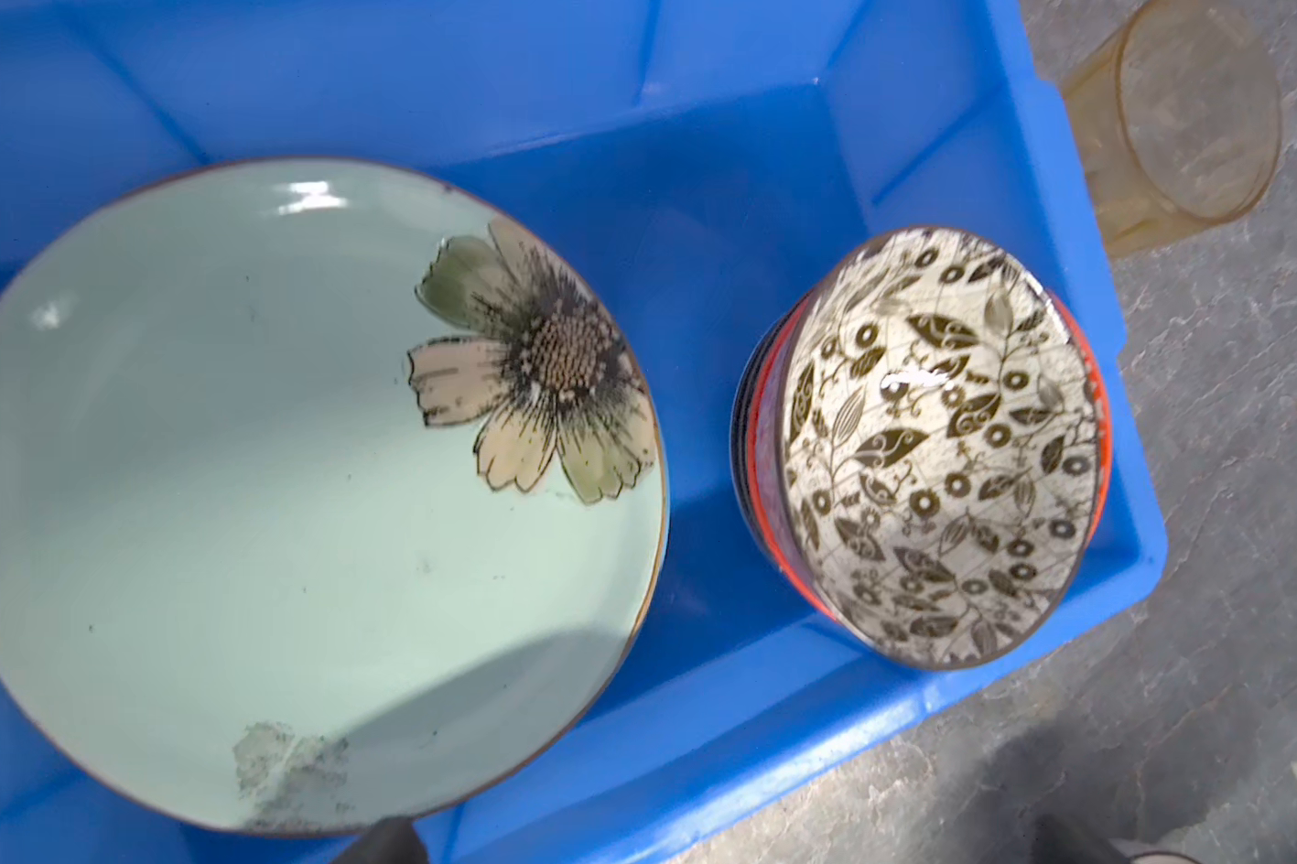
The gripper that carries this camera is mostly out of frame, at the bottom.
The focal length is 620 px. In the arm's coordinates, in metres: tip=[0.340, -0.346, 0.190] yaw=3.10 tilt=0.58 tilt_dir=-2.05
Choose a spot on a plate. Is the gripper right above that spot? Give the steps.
Plate: at (304, 476)
Going straight down, the gripper lands at: (611, 680)
Error right in the picture ≈ -0.100 m
Error up in the picture ≈ 0.066 m
Picture right, in the arm's axes = (cos(yaw), sin(yaw)) = (cos(3.10), sin(3.10)) = (-0.999, 0.042)
Picture up, in the arm's axes = (-sin(yaw), cos(yaw)) = (-0.042, -0.999)
Move = error right * picture right + error up * picture up = -0.100 * (-0.999, 0.042) + 0.066 * (-0.042, -0.999) = (0.097, -0.070) m
Target = tip + move = (0.340, -0.346) + (0.097, -0.070) = (0.437, -0.416) m
Length of the move = sqrt(0.097^2 + (-0.070)^2) = 0.120 m
Lined up (within 0.02 m)? 0.120 >= 0.02, so no
